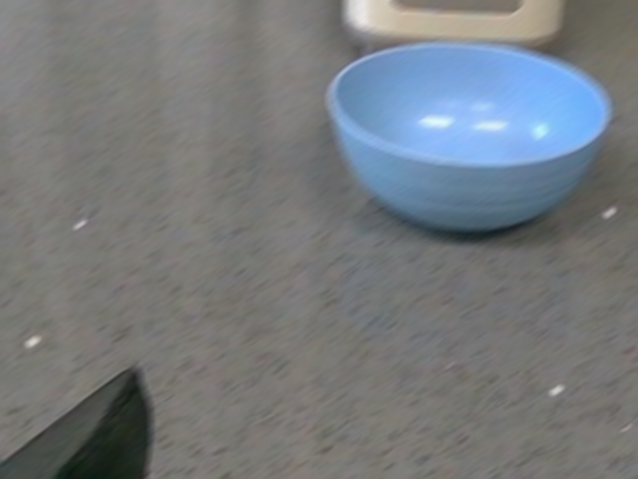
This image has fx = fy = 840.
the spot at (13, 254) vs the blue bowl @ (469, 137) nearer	the spot at (13, 254)
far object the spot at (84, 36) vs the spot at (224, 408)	the spot at (84, 36)
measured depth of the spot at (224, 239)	16.0 inches
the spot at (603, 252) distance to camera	15.3 inches
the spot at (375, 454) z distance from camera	11.4 inches
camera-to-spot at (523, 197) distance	14.7 inches
